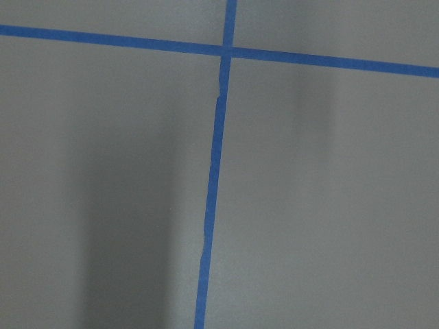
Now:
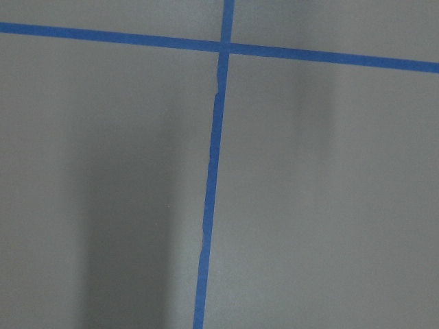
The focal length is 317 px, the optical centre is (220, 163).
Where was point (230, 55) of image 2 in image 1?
[232, 59]
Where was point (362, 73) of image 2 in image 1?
[362, 78]
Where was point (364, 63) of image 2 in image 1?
[365, 67]
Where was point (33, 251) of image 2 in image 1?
[35, 253]
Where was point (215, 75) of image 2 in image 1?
[217, 78]
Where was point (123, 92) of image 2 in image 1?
[126, 95]
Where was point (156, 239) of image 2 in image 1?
[158, 241]
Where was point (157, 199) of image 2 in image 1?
[159, 201]
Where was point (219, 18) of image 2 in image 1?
[221, 22]
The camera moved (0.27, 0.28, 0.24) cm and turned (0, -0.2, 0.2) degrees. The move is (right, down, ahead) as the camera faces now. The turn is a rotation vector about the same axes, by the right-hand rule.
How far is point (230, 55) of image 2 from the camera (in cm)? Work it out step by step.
Same point in image 1: (232, 59)
Lens distortion: small
Corrected for the turn = (232, 59) rotated by (0, 0.2, -0.2) degrees = (233, 59)
Shift in y = 59 - 55 = 4 px, too small to triangulate
Depth by eye ≈ 31.1 cm
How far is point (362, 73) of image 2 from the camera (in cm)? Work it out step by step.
Same point in image 1: (362, 78)
Lens distortion: small
Corrected for the turn = (362, 78) rotated by (0, 0.2, -0.2) degrees = (363, 77)
Shift in y = 77 - 73 = 4 px, too small to triangulate
Depth by eye ≈ 31.3 cm
